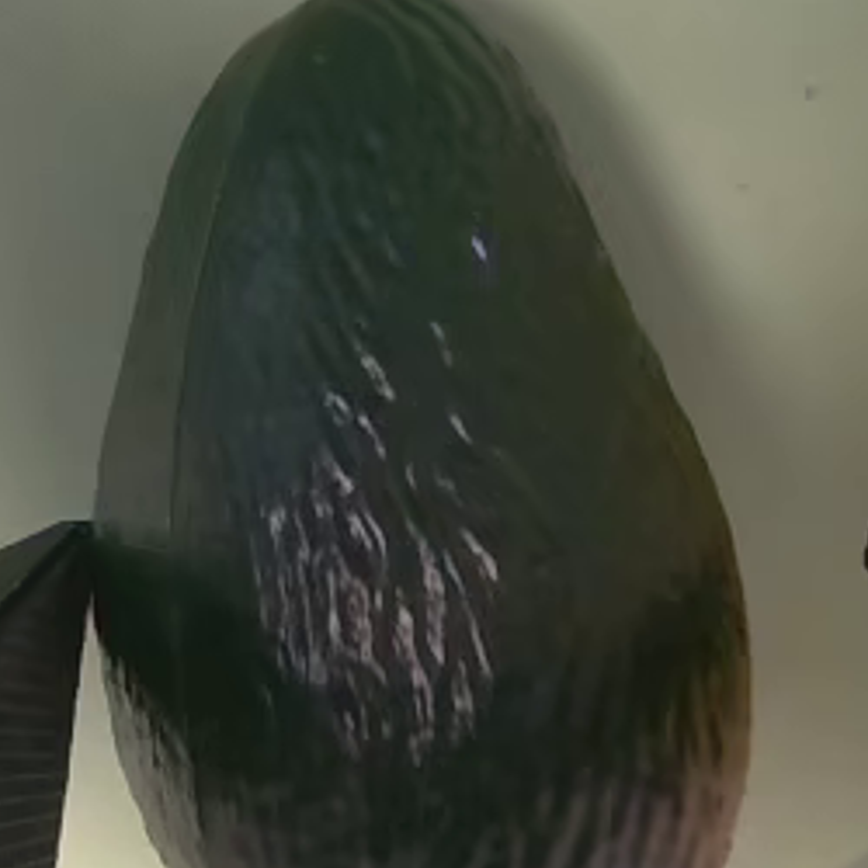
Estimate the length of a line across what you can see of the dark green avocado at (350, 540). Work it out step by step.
True size ≈ 5.5 cm
Opposite edges: (102, 640), (679, 409)
Size in pixels = √((679 − 102)² + (640 − 409)²) = 622 px
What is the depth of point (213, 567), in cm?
11.1
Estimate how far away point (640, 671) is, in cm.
11.1
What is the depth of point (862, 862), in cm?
19.0
